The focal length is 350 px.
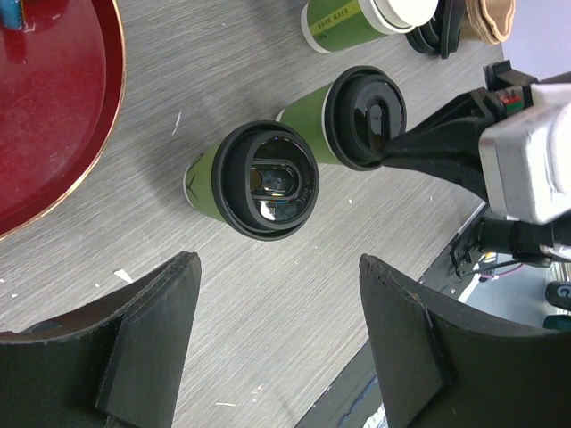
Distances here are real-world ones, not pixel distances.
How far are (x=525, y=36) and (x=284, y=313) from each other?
0.714 metres

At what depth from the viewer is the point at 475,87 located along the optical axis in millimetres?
634

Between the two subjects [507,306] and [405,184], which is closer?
[405,184]

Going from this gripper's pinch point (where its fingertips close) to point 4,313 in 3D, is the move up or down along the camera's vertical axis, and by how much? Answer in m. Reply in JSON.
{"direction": "down", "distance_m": 0.055}

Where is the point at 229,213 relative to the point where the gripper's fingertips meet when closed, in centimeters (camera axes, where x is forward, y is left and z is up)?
(9.1, 3.5, 2.0)

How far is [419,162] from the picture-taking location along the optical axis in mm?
263

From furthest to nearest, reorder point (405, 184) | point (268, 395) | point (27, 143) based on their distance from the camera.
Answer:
point (405, 184) → point (268, 395) → point (27, 143)

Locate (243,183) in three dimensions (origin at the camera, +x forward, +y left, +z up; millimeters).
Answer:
(227, 28, 21)

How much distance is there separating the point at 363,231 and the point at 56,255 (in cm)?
35.4

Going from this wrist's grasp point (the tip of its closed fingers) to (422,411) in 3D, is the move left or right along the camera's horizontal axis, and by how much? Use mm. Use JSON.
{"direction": "right", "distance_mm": 36}

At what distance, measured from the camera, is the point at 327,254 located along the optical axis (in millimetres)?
446

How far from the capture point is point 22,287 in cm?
26.4

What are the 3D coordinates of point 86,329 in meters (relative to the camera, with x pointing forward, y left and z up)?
(0.068, 0.039, -0.022)

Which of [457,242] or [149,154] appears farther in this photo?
[457,242]

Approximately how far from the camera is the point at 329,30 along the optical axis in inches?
14.58

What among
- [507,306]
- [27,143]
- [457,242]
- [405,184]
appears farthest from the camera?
[507,306]

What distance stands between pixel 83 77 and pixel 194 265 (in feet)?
0.740

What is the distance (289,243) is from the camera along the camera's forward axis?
409 millimetres

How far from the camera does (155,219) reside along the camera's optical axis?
0.319 m

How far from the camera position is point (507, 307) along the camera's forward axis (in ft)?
2.485

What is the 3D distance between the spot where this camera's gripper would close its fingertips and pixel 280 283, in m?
0.263

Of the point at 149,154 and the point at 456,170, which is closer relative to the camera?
the point at 456,170

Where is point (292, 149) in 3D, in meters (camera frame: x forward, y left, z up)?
(0.256, -0.004, 0.048)

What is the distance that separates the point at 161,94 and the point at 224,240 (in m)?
0.151

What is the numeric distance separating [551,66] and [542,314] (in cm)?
59.0

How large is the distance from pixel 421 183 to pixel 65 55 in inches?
19.11

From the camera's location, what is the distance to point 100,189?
291 millimetres
